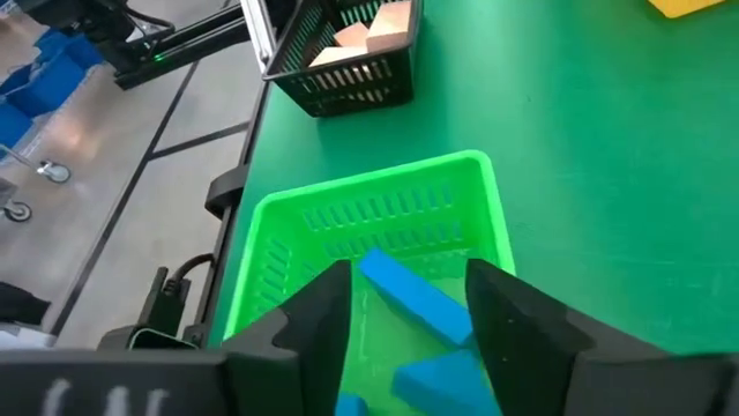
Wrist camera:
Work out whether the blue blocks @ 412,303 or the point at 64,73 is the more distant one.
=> The point at 64,73
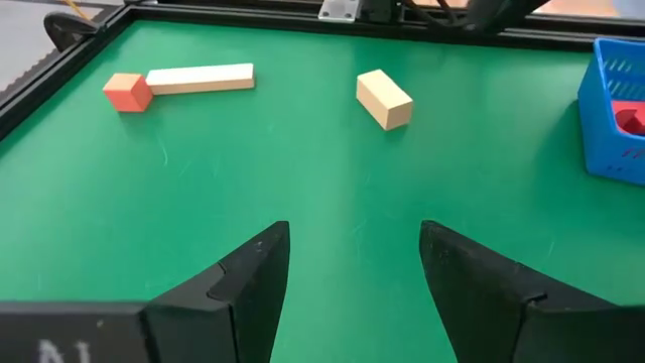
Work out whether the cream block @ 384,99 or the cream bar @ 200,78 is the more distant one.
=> The cream bar
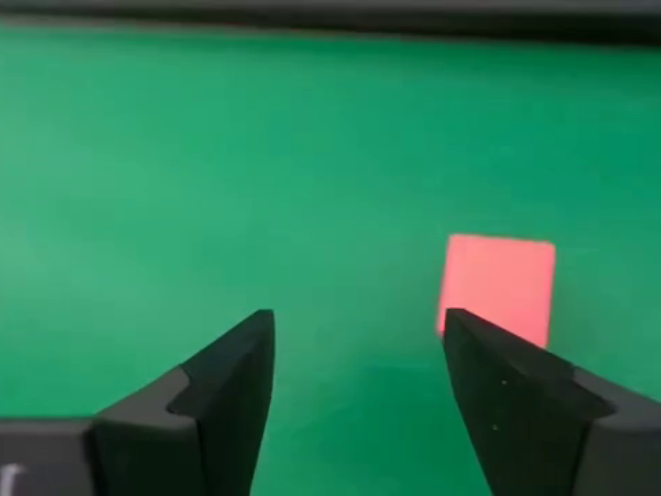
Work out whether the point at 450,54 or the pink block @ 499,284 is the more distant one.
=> The point at 450,54
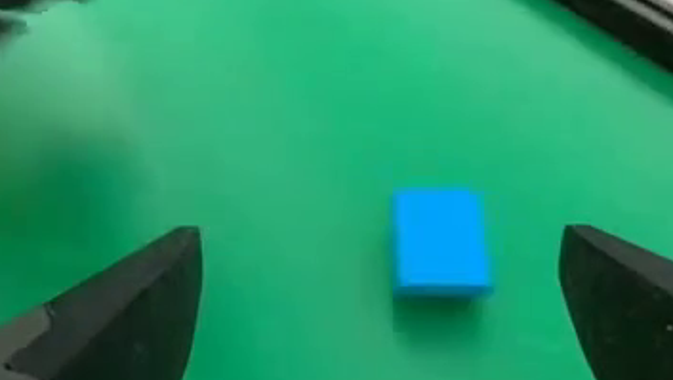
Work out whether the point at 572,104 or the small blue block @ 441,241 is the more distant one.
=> The point at 572,104
